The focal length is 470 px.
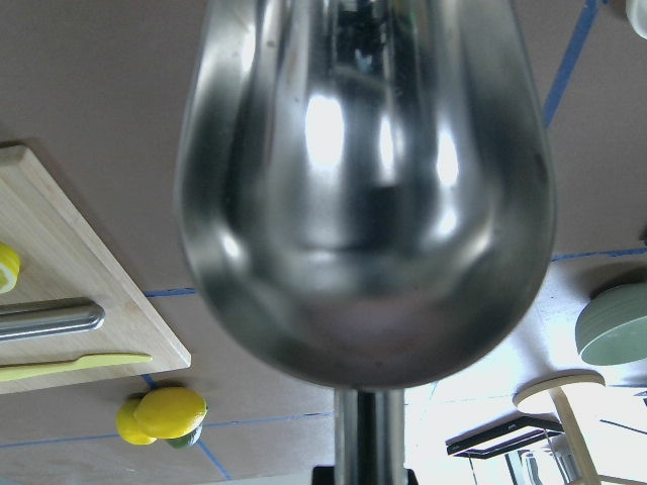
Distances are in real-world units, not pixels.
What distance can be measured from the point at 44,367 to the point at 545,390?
71.6cm

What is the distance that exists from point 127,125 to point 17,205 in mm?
104

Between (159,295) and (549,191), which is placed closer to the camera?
(549,191)

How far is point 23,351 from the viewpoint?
0.486m

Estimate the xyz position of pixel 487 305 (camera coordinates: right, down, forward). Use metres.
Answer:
(0.037, 0.015, 0.106)

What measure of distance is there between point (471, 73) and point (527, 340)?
0.594 meters

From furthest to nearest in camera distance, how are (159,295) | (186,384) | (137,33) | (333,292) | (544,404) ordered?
(544,404), (186,384), (159,295), (137,33), (333,292)

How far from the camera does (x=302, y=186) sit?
0.327ft

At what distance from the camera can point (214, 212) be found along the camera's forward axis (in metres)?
0.108

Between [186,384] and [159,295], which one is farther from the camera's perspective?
[186,384]

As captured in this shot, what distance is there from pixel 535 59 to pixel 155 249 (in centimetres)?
32.1

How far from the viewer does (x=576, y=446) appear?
748mm

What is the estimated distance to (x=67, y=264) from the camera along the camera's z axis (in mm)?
382

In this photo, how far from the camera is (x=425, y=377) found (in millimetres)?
105

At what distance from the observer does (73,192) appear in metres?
0.342

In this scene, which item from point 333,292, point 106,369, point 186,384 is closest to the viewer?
point 333,292

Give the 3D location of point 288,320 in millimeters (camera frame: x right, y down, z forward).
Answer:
(-8, 18, 103)

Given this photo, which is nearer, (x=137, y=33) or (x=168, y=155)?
(x=137, y=33)

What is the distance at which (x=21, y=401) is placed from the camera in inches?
24.61

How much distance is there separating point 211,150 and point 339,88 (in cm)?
3.3

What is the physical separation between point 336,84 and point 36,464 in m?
1.021

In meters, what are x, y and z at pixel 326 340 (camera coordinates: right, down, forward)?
(0.000, 0.021, 0.101)

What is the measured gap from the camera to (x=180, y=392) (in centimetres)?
62.0
